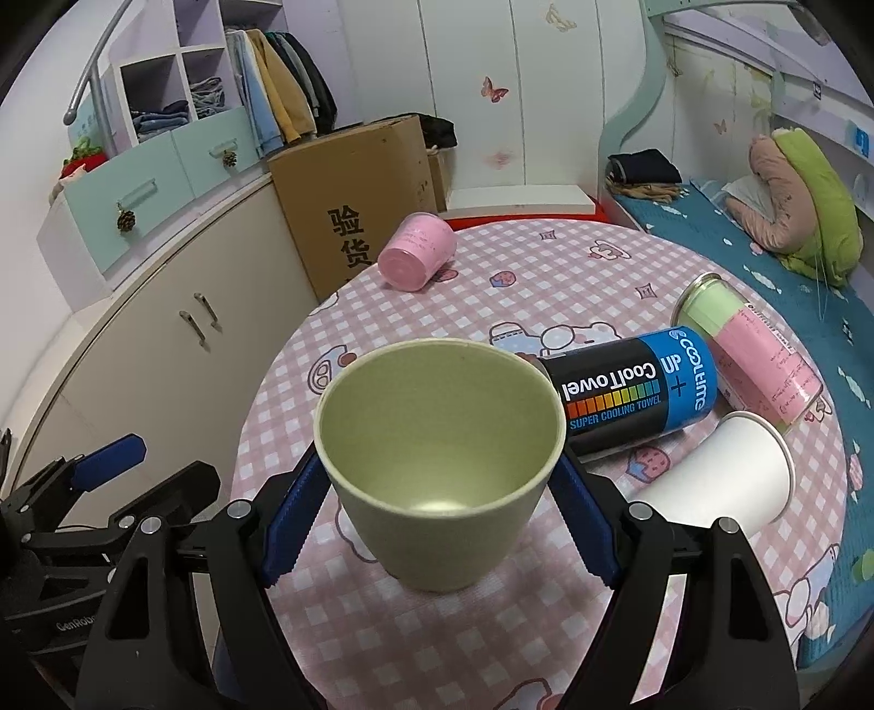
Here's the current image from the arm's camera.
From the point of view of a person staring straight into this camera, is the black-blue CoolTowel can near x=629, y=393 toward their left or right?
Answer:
Left
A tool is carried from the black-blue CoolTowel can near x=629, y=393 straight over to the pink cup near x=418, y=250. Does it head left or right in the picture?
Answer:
Left
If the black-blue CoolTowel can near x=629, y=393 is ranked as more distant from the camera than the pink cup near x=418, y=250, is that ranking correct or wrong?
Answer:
Wrong
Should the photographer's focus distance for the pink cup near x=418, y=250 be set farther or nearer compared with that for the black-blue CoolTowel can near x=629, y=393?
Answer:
Farther
